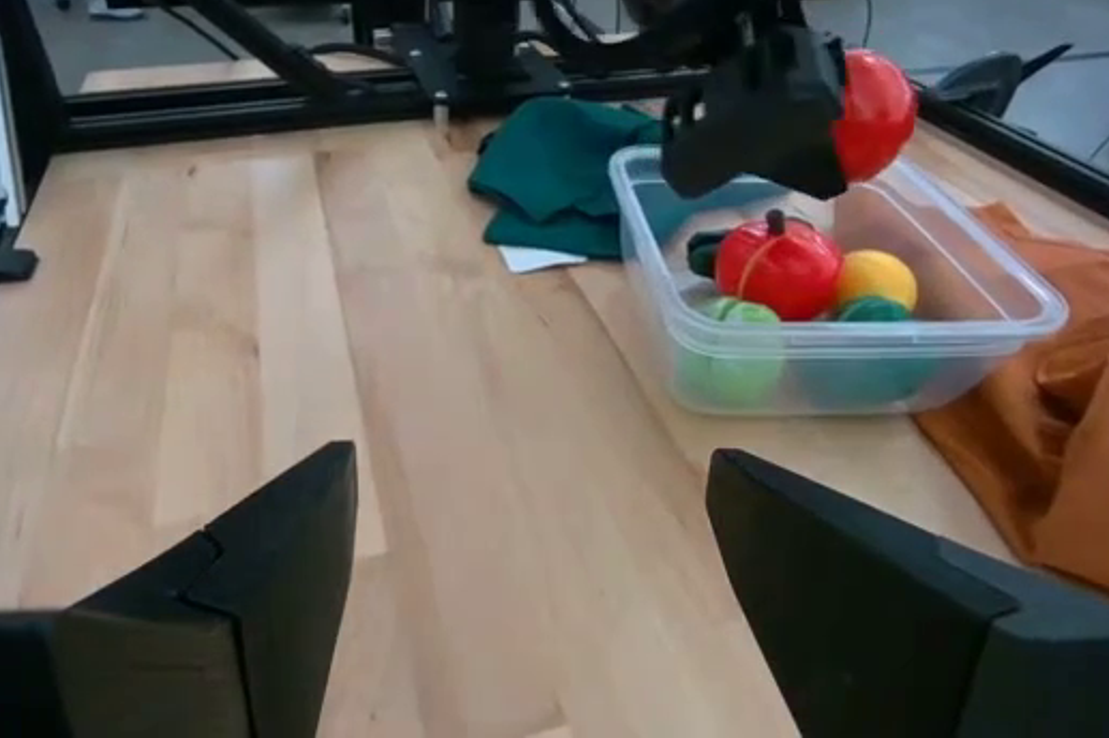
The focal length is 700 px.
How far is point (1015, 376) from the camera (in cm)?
31.1
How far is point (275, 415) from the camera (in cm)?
33.3
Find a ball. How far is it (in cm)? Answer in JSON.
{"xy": [876, 275], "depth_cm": 35.2}
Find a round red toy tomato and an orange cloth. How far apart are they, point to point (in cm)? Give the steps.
Round red toy tomato: pixel (779, 258), depth ≈ 33.8 cm
Orange cloth: pixel (1041, 438), depth ≈ 28.6 cm
Offset across the image ≈ 11.7 cm
Depth offset = 33.8 - 28.6 = 5.2 cm
Total distance = sqrt(offset across the image^2 + depth offset^2) = sqrt(11.7^2 + 5.2^2) = 12.8 cm
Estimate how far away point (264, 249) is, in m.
0.439
